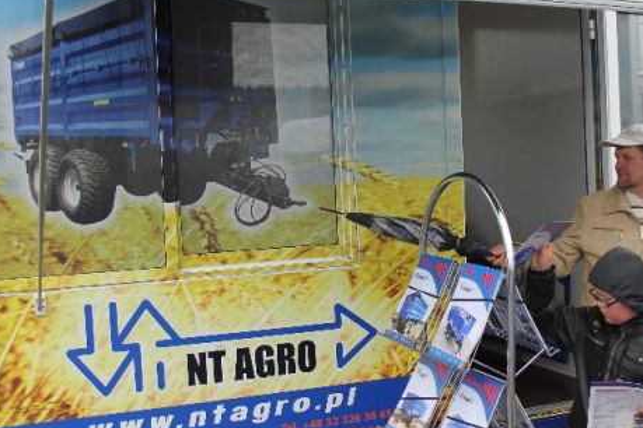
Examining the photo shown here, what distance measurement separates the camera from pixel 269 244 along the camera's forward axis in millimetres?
3769

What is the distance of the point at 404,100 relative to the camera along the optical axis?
13.0ft

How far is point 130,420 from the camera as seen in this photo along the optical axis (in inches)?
139

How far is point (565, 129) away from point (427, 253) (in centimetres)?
169

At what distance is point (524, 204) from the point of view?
210 inches

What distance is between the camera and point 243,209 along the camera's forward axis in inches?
147

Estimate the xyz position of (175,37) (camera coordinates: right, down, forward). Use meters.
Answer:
(-0.58, -0.71, 3.59)

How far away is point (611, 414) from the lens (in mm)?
2770

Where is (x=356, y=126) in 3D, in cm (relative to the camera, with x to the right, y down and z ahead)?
(16, -39, 389)

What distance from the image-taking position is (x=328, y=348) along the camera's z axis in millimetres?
3803

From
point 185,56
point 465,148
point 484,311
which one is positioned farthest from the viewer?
point 465,148

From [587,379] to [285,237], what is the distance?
4.70 ft

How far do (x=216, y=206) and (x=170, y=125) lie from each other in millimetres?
381

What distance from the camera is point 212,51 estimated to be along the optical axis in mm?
3650

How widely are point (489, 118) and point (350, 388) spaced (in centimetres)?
229

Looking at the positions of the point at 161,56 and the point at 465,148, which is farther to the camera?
the point at 465,148

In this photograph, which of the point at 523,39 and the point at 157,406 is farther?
the point at 523,39

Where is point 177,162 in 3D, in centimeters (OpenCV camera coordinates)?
(-58, -21, 361)

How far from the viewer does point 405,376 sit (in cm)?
394

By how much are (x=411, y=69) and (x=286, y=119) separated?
651 mm

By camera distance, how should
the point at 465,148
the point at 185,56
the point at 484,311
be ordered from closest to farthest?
the point at 484,311 < the point at 185,56 < the point at 465,148

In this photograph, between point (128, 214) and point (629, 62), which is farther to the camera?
point (629, 62)

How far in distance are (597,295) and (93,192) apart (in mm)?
1936
